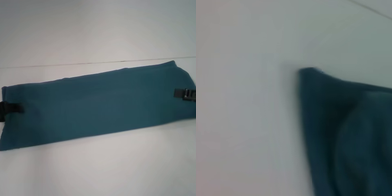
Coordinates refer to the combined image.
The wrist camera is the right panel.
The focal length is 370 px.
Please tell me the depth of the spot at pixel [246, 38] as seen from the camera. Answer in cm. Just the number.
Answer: 24.6
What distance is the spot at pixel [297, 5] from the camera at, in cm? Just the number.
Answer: 28.2
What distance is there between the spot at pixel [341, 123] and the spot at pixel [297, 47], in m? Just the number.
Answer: 0.063
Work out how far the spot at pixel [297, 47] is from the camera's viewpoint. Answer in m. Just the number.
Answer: 0.262
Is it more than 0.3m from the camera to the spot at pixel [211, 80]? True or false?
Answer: False
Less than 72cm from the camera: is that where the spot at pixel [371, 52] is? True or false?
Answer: True
